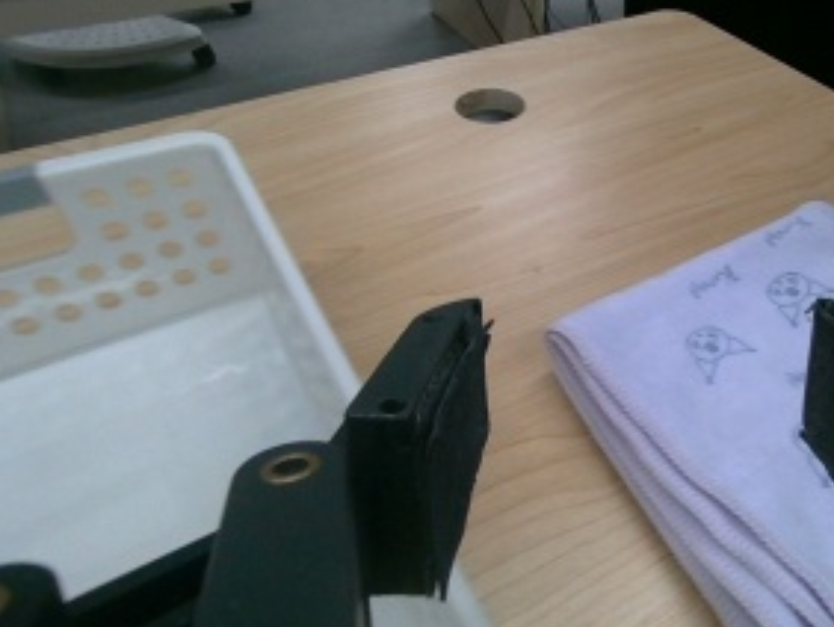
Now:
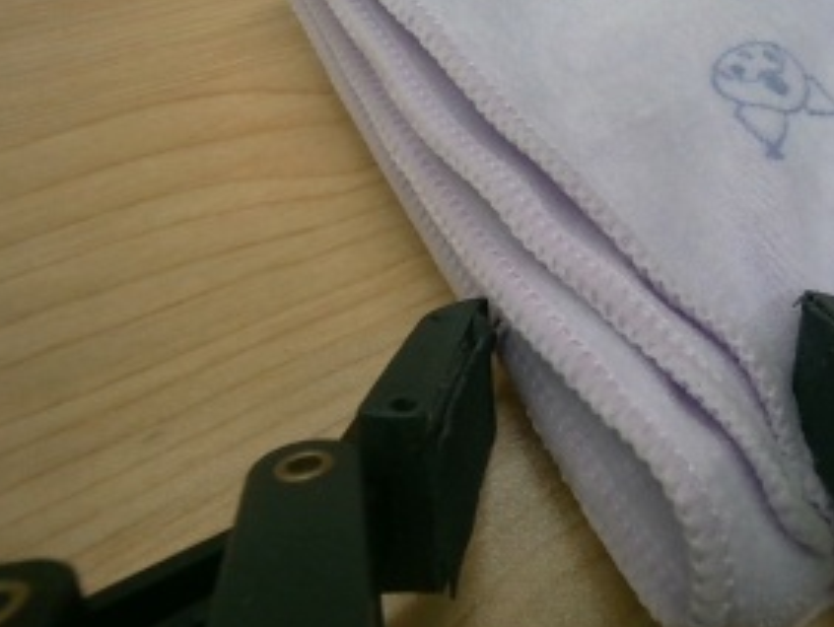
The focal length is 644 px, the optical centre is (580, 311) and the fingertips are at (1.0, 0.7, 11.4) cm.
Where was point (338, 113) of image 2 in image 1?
[593, 449]
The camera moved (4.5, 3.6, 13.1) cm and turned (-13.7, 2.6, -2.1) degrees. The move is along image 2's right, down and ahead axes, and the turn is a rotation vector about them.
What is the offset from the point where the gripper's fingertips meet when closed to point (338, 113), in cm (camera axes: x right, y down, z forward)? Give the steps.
Same point in image 1: (593, 449)
Lens distortion: small
Without the rotation = (593, 449) rotated by (13.7, -2.6, 2.1) degrees = (562, 293)
Parallax in x = 562 − 338 = 224 px
Pixels from centre = 562 − 580 = -18 px
Depth = (focal length × move right − pixels from centre × move ahead) ÷ parallax = (644 × 4.5 − (-18) × 13.1) ÷ 224 = (2898 − (-235.8)) ÷ 224 = 3133.8 ÷ 224 = 14.0 cm
Right of the camera = (x − centre x) × depth ÷ focal length = (338 − 580) × 14.0 ÷ 644 = -5.3 cm
Down from the camera = (y − centre y) × depth ÷ focal length = (113 − 311) × 14.0 ÷ 644 = -4.3 cm
Offset = (right, down, depth) − fingertips = (-5.3, -4.3, 14.0) − (1.0, 0.7, 11.4) = (-6.3, -5.0, 2.6) cm
Would closing now pinch that exact spot? no
